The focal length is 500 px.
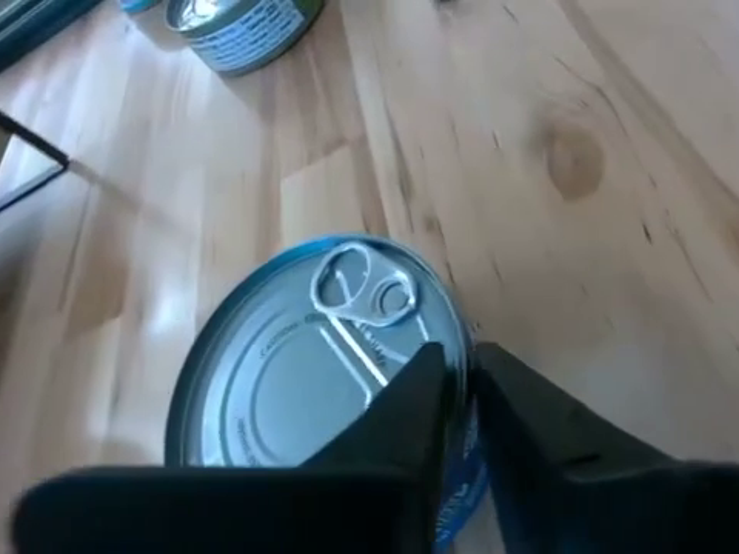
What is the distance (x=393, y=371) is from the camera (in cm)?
11.8

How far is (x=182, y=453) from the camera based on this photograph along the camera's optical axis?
5.25 inches

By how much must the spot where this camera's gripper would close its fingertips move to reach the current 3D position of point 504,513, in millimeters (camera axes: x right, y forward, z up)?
(2, -27, -20)

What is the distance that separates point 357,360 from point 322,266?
0.093 ft

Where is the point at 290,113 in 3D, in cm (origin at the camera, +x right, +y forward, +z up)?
(-3.7, 24.3, 7.8)

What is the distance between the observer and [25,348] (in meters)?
0.260

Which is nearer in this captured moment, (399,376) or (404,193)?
(399,376)

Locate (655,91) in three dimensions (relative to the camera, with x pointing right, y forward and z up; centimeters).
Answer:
(8.9, 14.7, 5.8)

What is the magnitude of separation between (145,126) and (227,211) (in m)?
0.124

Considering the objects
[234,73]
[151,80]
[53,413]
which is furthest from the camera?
[151,80]

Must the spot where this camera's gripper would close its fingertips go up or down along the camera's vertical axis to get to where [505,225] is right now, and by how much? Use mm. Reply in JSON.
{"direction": "up", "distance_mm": 36}

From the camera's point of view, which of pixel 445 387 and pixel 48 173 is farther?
pixel 48 173

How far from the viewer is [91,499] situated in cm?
3.7

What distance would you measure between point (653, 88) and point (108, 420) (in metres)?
0.230

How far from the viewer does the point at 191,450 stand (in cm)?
13.3

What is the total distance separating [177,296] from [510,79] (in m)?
0.160

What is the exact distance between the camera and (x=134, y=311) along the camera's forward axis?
22.9 centimetres

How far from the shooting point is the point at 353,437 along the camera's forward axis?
65 mm

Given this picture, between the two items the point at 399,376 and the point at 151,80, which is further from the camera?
the point at 151,80

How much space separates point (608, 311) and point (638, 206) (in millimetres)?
33

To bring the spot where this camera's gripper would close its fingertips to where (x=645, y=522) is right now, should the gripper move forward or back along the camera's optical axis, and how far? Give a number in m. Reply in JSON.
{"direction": "back", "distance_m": 0.068}

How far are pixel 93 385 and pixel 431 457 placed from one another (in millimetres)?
200

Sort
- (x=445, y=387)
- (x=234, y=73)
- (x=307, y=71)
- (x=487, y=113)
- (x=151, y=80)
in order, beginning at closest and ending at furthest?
(x=445, y=387) → (x=487, y=113) → (x=307, y=71) → (x=234, y=73) → (x=151, y=80)

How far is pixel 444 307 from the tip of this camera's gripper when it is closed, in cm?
1.7

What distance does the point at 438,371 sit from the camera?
0.088 meters

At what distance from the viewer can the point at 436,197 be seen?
0.172m

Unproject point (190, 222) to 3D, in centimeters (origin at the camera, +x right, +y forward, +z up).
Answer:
(-8.2, 24.1, 2.5)
